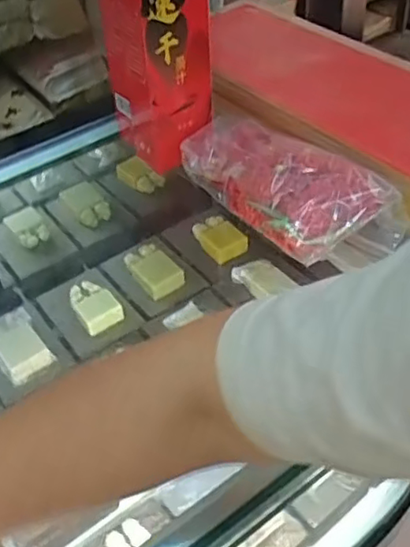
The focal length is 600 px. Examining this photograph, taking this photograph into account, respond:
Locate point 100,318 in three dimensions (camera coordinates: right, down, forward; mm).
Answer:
(-138, 59, 786)

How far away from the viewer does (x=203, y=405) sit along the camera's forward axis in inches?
11.94

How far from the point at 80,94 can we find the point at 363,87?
832 mm

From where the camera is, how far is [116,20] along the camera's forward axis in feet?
1.869

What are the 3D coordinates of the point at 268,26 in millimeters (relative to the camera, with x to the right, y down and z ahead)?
(85, -330, 790)

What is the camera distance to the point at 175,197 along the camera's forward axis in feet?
3.218

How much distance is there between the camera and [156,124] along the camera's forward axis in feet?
2.024

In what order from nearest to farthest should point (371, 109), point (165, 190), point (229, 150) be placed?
point (229, 150)
point (371, 109)
point (165, 190)

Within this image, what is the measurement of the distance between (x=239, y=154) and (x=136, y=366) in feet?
1.100

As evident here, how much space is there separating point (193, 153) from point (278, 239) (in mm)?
144

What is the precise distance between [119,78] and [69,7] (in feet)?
2.187

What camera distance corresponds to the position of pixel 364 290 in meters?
0.245

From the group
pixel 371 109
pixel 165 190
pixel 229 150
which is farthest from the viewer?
pixel 165 190

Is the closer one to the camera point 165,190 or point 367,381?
point 367,381

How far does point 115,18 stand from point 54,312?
0.421 m

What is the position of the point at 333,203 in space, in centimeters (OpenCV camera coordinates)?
(10.9, -6.0, 51.4)

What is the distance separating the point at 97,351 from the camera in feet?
2.556

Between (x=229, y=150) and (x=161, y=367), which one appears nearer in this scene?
(x=161, y=367)

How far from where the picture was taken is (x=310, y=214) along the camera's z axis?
51.9 centimetres

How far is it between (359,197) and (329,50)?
304 mm

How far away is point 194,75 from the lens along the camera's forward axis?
1.952 ft

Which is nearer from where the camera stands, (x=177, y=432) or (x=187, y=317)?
(x=177, y=432)

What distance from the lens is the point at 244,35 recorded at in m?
0.803
